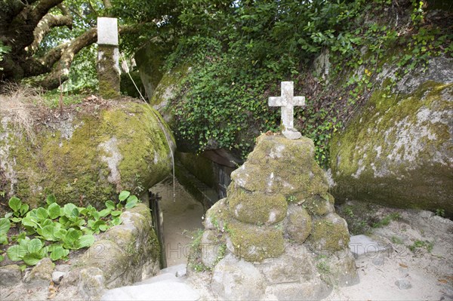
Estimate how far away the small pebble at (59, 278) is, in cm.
298.2
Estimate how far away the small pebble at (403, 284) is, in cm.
293.9
